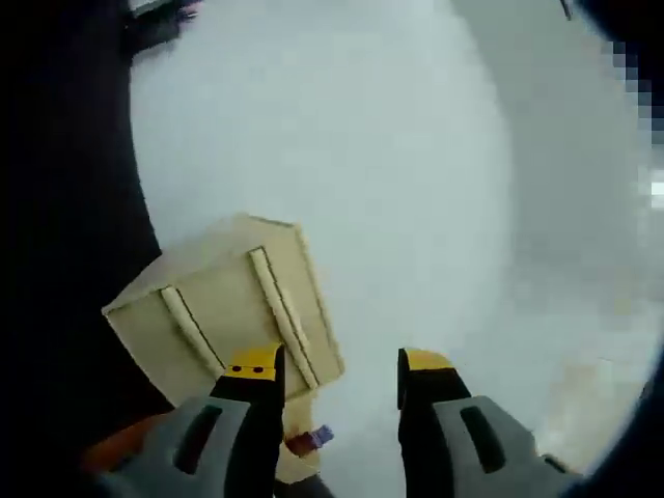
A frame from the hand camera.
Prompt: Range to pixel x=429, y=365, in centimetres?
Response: Around 7.9 centimetres

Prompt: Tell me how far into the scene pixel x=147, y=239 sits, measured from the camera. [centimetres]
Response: Around 20.7 centimetres

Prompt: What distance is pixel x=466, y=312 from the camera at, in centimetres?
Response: Around 76.9 centimetres

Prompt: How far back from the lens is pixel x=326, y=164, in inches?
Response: Around 14.4 inches

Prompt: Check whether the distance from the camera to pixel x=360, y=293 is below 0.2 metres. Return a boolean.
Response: False

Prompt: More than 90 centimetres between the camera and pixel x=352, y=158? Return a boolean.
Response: False

